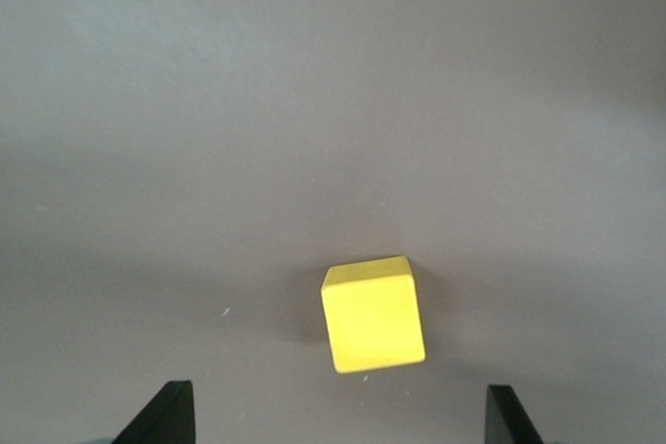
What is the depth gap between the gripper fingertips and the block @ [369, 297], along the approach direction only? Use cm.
10.2 cm.

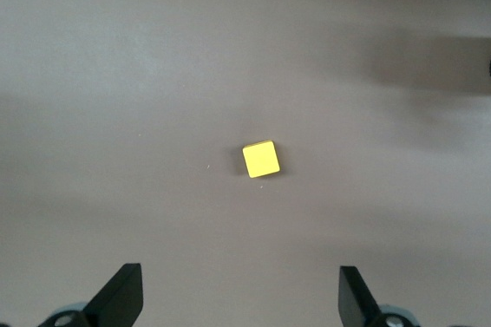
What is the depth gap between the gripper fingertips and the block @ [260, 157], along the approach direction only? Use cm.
37.8 cm.

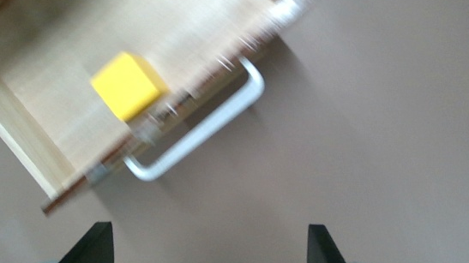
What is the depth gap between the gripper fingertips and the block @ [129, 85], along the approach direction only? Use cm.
16.0 cm.

